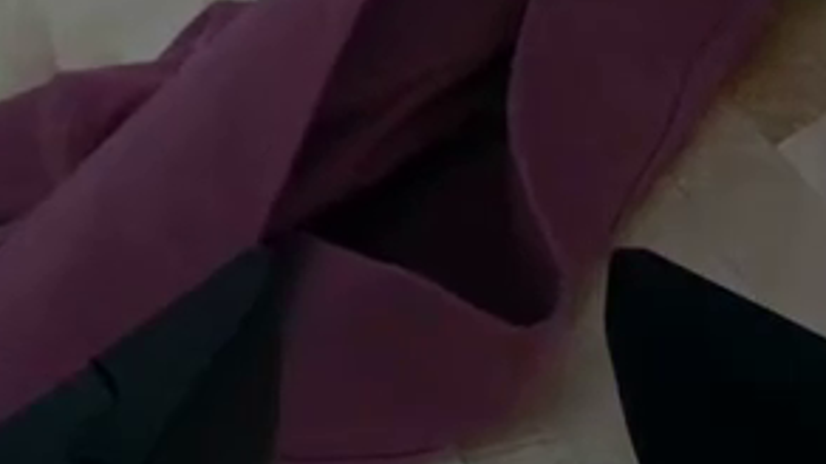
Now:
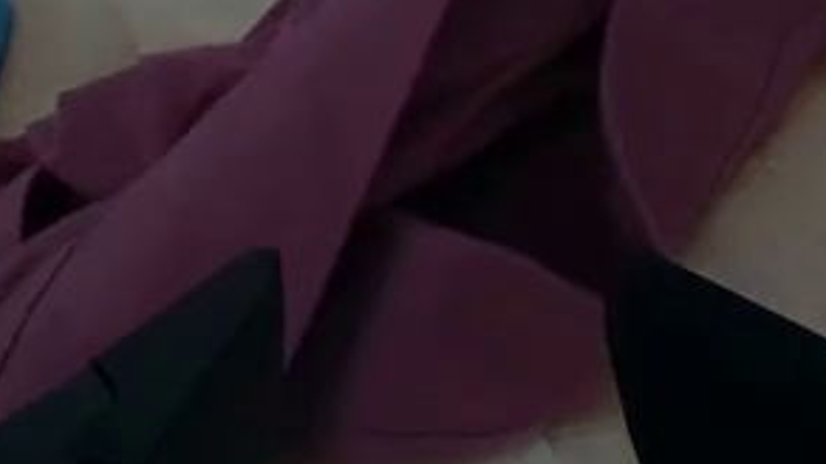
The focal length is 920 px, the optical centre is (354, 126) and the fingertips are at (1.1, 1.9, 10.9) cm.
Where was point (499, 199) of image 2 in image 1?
[405, 223]
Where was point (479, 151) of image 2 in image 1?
[392, 171]
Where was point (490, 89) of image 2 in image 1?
[398, 110]
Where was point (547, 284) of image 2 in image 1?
[454, 308]
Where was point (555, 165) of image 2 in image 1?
[462, 188]
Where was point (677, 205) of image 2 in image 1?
[584, 226]
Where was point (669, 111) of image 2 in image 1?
[577, 131]
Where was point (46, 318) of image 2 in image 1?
out of view
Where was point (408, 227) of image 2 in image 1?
[315, 250]
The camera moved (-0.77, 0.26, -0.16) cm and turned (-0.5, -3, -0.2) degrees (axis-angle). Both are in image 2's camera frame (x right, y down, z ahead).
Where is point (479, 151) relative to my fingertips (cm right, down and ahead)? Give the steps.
Same point in image 1: (392, 171)
Lens distortion: small
Without the rotation = (392, 171) rotated by (0.5, 3, 0.2) degrees = (440, 163)
Parallax in x = 440 − 479 = -39 px
Pixels from centre = 440 − 354 = 86 px
Depth = (focal length × move right − pixels from centre × move ahead) ÷ parallax = (920 × (-0.77) − 86 × (-0.16)) ÷ (-39) = (-708.4 − (-13.76)) ÷ (-39) = -694.64 ÷ (-39) = 17.8 cm
Right of the camera = (x − centre x) × depth ÷ focal length = (479 − 354) × 17.8 ÷ 920 = 2.4 cm
Down from the camera = (y − centre y) × depth ÷ focal length = (151 − 126) × 17.8 ÷ 920 = 0.5 cm
From the fingertips = (right, down, depth) − fingertips = (2.4, 0.5, 17.8) − (1.1, 1.9, 10.9) = (1.3, -1.4, 6.9) cm
Between the fingers? no
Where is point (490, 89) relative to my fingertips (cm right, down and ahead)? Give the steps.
Same point in image 1: (398, 110)
Lens distortion: small
Without the rotation = (398, 110) rotated by (0.5, 3, 0.2) degrees = (447, 102)
Parallax in x = 447 − 490 = -43 px
Pixels from centre = 447 − 354 = 93 px
Depth = (focal length × move right − pixels from centre × move ahead) ÷ parallax = (920 × (-0.77) − 93 × (-0.16)) ÷ (-43) = (-708.4 − (-14.88)) ÷ (-43) = -693.52 ÷ (-43) = 16.1 cm
Right of the camera = (x − centre x) × depth ÷ focal length = (490 − 354) × 16.1 ÷ 920 = 2.4 cm
Down from the camera = (y − centre y) × depth ÷ focal length = (89 − 126) × 16.1 ÷ 920 = -0.6 cm
From the fingertips = (right, down, depth) − fingertips = (2.4, -0.6, 16.1) − (1.1, 1.9, 10.9) = (1.3, -2.5, 5.2) cm
Between the fingers? no
